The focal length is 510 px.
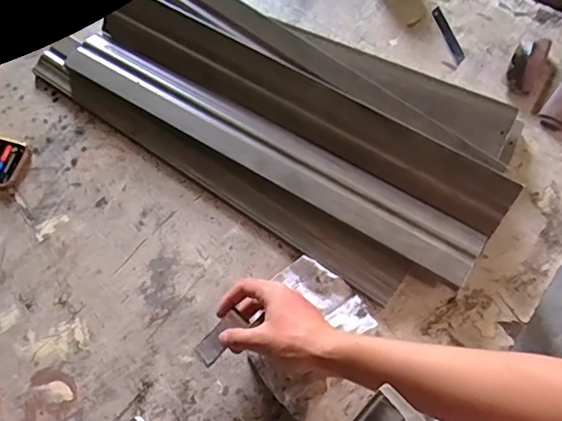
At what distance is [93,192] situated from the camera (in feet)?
2.240

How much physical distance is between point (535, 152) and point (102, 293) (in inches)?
23.17

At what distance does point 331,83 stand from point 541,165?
11.75 inches

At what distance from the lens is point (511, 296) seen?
2.002 feet

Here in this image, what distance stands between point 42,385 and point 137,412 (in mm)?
117

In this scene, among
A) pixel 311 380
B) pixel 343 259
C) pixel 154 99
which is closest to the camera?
pixel 311 380

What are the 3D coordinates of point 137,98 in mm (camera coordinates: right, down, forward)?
(-196, -153, 692)

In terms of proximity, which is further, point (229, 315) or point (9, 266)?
point (9, 266)

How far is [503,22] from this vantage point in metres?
0.768

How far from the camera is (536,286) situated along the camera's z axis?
2.021 ft

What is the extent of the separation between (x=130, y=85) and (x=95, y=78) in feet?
0.185

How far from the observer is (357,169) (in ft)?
2.094

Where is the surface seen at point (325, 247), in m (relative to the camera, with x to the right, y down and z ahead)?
(0.054, 0.045, 0.621)

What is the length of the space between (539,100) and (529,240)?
0.205m

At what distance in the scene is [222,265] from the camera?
0.635 meters

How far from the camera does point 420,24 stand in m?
0.768

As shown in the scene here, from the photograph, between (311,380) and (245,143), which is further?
(245,143)

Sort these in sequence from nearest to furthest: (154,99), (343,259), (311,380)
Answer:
(311,380), (343,259), (154,99)

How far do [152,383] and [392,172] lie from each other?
0.380 m

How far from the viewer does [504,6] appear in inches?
30.56

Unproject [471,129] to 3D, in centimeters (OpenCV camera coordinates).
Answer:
(23.9, -10.2, 64.0)

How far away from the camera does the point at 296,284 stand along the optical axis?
62.3cm

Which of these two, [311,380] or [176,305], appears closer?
[311,380]
